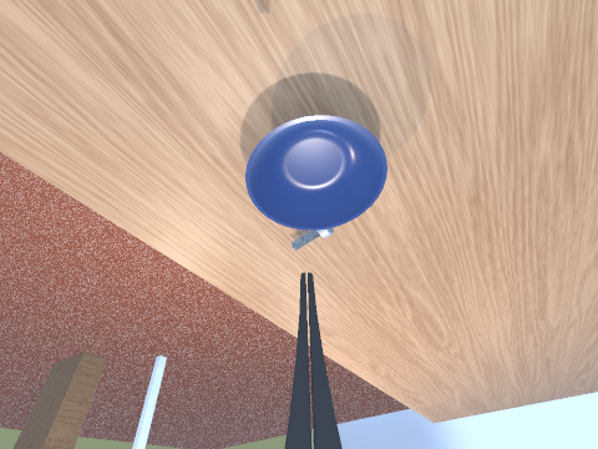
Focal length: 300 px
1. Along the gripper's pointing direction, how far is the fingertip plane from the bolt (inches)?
4.8
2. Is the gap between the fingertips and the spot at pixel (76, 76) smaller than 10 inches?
Yes.
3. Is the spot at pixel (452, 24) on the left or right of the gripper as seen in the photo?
right
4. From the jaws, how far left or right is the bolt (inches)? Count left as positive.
-0.3
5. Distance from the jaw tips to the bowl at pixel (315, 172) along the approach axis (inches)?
5.2
